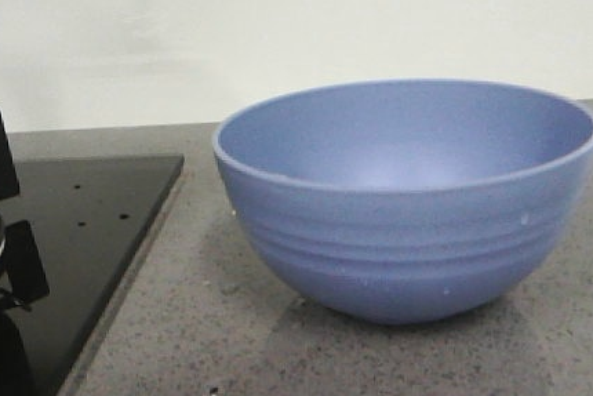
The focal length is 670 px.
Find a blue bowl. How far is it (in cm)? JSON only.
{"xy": [407, 196], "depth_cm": 20.2}
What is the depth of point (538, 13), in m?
0.551
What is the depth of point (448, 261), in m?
0.218
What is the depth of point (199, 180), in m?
0.439
